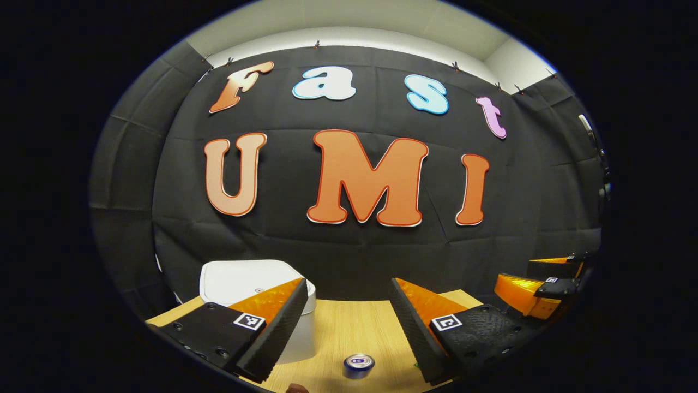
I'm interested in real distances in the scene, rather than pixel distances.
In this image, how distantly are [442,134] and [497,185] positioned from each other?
339mm

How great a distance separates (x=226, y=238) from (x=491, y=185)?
3.574 ft

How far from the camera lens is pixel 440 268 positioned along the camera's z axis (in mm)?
579

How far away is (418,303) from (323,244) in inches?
19.29

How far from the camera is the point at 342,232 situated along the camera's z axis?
54.9 centimetres

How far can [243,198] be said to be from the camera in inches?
20.95

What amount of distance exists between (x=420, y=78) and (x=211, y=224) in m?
1.101

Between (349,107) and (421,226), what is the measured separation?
52.0 cm

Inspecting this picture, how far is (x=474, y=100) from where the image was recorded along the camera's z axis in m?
0.498

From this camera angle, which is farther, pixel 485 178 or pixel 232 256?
pixel 232 256

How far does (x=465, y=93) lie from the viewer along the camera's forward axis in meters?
0.495

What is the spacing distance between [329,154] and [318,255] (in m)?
0.378

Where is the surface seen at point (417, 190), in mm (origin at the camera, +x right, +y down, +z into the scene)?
(217, -35, 521)

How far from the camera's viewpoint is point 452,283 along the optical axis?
59.9 cm

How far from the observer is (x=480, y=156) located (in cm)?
51.0

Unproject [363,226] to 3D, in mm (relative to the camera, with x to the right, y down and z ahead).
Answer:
(47, 97, 547)

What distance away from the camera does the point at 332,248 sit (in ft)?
1.829

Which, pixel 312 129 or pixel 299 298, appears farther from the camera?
pixel 312 129

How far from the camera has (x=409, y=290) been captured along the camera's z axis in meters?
0.113

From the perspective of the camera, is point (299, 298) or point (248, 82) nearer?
point (299, 298)

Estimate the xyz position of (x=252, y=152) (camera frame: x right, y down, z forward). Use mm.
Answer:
(-322, -180, 502)
